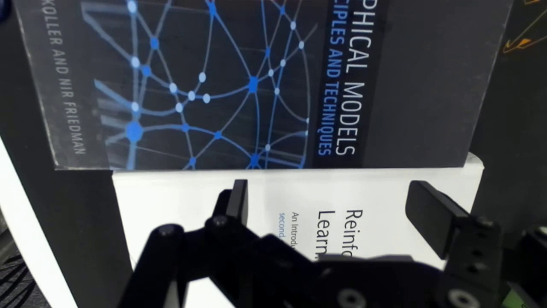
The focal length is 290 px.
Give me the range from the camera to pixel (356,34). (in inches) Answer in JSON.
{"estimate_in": 5.8}
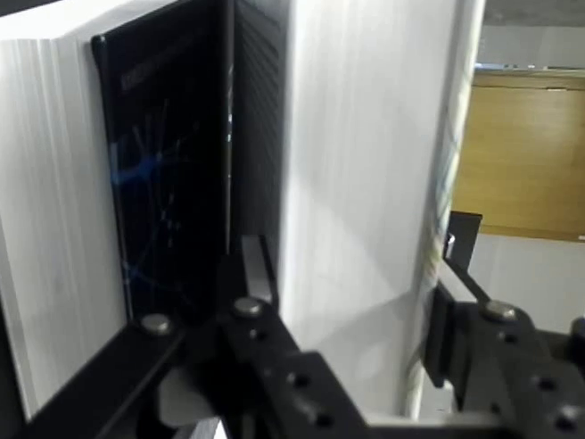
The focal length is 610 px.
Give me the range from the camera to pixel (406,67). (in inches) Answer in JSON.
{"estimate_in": 5.2}
